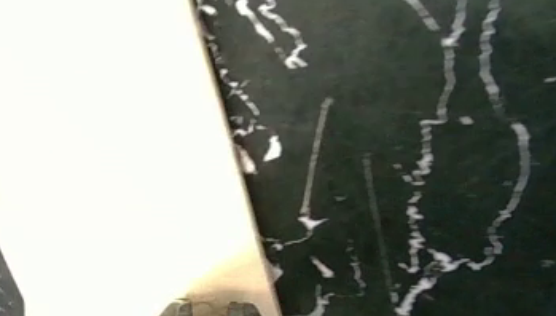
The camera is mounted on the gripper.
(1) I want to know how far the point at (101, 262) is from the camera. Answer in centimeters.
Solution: 18.1 centimeters
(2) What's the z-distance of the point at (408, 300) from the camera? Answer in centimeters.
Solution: 13.2 centimeters
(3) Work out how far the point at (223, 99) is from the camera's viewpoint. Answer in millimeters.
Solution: 137 millimeters
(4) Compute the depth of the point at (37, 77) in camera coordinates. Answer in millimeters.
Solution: 163 millimeters
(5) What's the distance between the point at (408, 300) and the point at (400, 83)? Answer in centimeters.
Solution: 4.3 centimeters
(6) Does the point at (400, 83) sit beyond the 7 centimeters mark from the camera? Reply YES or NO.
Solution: YES
